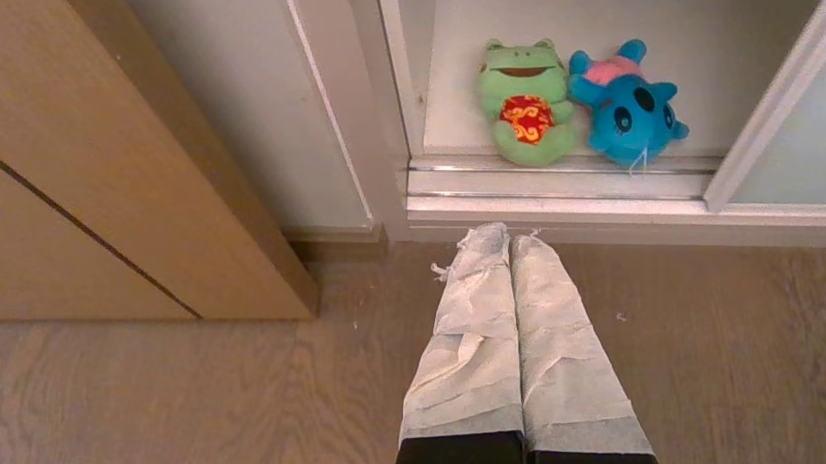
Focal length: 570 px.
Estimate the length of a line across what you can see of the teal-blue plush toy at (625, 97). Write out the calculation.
True span ≈ 15.1 cm
Edges: (610, 58), (651, 161)
Span in pixels = √((651 - 610)² + (161 - 58)²) = 111 px
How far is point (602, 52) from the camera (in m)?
0.850
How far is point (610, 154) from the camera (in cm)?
72.3
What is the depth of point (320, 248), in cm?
79.1
